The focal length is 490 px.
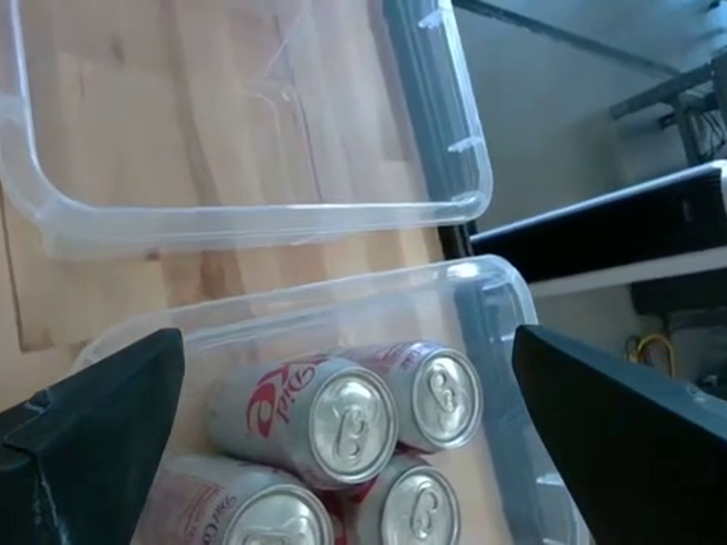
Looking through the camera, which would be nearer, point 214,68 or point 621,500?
point 621,500

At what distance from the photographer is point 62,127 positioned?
0.295 m

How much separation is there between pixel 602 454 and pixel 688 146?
10.795 ft

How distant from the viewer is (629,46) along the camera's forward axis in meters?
3.098

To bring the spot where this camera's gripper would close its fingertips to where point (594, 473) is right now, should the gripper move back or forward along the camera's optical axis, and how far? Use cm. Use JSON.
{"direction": "back", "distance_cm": 2.3}

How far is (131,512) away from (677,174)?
3.148ft

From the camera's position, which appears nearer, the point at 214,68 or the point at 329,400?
the point at 329,400

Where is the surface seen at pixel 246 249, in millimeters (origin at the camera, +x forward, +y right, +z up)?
(359, -88, 17)

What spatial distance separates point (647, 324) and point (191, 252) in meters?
2.636

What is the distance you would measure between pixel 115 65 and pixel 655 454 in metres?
0.370

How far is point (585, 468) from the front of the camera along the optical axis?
8.9 centimetres

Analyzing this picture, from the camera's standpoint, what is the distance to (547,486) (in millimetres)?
300

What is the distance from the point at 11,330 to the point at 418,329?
31.2 centimetres

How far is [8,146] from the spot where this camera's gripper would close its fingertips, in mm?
139

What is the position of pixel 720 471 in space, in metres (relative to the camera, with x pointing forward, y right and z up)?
(0.065, 0.043, -0.024)

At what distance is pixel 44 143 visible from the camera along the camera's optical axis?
28.7 centimetres

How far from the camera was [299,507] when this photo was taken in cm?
21.7

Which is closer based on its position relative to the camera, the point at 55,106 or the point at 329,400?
the point at 329,400

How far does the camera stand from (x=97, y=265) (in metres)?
0.293

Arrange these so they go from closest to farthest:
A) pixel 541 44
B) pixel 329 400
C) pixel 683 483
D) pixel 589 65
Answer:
pixel 683 483 → pixel 329 400 → pixel 541 44 → pixel 589 65

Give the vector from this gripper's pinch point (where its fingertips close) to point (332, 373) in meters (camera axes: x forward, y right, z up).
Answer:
(0.131, -0.015, -0.031)

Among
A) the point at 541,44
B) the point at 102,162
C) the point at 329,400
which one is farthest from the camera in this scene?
the point at 541,44

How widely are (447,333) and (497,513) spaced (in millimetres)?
168

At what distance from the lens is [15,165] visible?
15.2cm

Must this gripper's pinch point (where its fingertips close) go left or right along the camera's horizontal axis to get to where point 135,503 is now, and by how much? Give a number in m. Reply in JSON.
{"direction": "left", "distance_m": 0.039}

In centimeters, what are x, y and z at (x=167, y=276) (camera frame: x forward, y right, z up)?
(31.9, -13.2, -0.3)

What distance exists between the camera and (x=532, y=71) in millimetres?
2354
